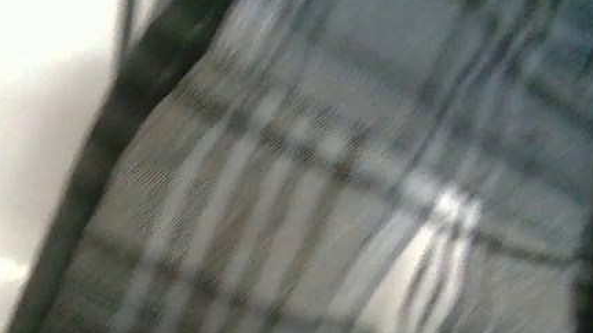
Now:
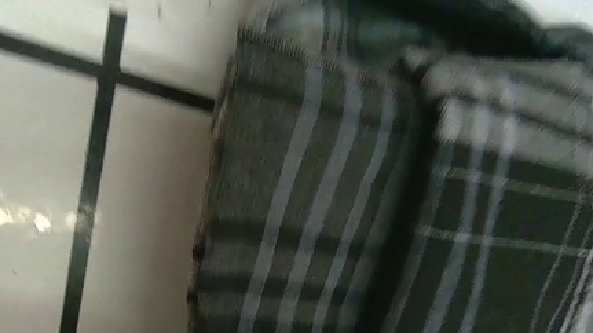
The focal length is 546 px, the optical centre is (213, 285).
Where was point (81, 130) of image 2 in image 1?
out of view
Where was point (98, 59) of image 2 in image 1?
out of view
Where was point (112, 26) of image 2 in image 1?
out of view
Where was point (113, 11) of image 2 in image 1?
out of view
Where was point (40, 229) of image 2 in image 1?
out of view
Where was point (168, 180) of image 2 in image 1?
out of view
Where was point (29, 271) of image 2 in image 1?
out of view
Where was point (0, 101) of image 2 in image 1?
out of view
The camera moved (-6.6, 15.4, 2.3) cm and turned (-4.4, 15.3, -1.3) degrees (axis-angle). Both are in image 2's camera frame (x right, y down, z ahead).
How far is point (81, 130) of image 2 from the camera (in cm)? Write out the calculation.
In image 1: out of view, so can't triangulate
Depth by eye ≈ 11.1 cm
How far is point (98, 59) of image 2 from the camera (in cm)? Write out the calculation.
In image 1: out of view, so can't triangulate
Depth by eye ≈ 11.1 cm
